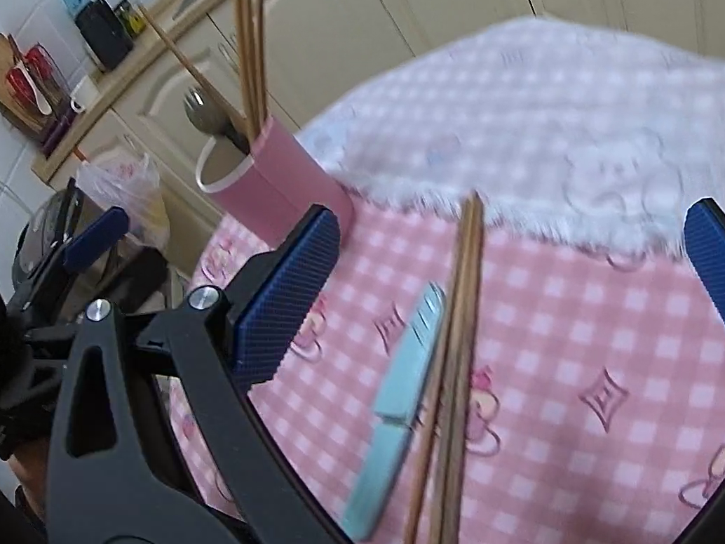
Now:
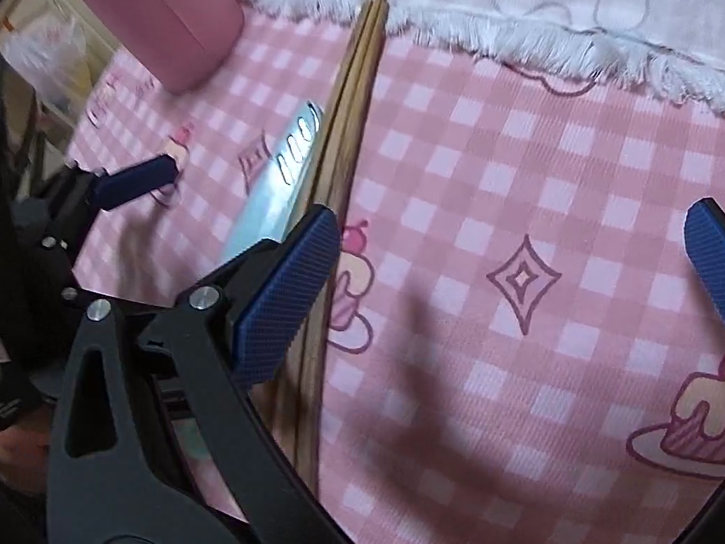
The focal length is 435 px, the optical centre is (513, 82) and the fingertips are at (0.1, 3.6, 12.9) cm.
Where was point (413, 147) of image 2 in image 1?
[518, 313]
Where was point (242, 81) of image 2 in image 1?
[365, 262]
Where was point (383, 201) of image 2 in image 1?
[500, 352]
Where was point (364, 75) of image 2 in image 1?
[474, 263]
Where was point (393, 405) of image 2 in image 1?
[517, 486]
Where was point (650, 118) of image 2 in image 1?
[685, 279]
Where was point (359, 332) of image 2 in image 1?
[490, 441]
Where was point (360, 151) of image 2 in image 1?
[478, 319]
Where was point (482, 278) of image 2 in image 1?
[575, 398]
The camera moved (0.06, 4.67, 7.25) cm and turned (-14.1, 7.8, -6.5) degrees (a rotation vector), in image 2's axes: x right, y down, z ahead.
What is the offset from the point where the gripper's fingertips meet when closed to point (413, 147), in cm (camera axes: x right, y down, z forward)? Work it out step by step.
Same point in image 1: (518, 313)
Lens distortion: too large to triangulate
Depth by eye ≈ 17.8 cm
Right of the camera = (x - centre x) * depth / focal length = (413 - 513) * 17.8 / 435 = -4.1 cm
Down from the camera = (y - centre y) * depth / focal length = (147 - 82) * 17.8 / 435 = 2.7 cm
From the fingertips = (right, down, depth) - fingertips = (-4.1, 2.7, 17.8) - (0.1, 3.6, 12.9) = (-4.2, -0.9, 4.9) cm
Would closing now pinch that exact spot? no
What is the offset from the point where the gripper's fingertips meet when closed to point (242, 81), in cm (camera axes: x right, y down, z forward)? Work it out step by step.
Same point in image 1: (365, 262)
Lens distortion: too large to triangulate
Depth by eye ≈ 22.0 cm
Right of the camera ≈ -16.0 cm
Down from the camera ≈ -0.1 cm
From the fingertips = (right, down, depth) - fingertips = (-16.0, -0.1, 22.0) - (0.1, 3.6, 12.9) = (-16.1, -3.7, 9.1) cm
Would closing now pinch that exact spot? no
